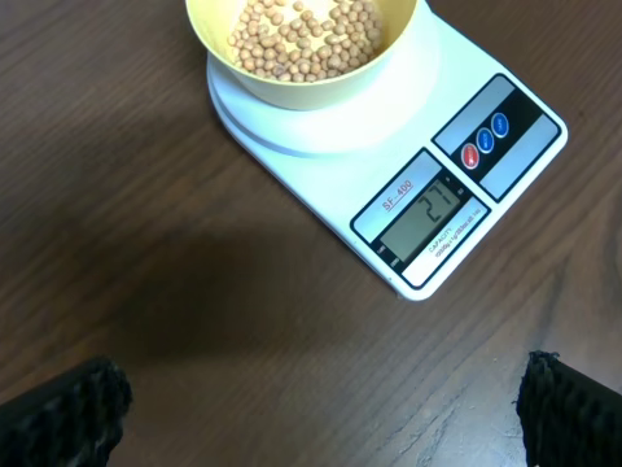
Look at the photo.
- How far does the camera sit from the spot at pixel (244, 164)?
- about 27.4 centimeters
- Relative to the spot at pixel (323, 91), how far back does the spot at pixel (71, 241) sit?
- about 6.0 centimeters
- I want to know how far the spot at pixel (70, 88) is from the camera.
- about 29.5 centimeters
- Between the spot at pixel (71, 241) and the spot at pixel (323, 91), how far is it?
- about 18.0 centimeters
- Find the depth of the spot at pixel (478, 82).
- about 26.4 centimeters
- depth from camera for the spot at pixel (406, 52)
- about 25.2 centimeters
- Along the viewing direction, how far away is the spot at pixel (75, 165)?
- about 27.9 centimeters
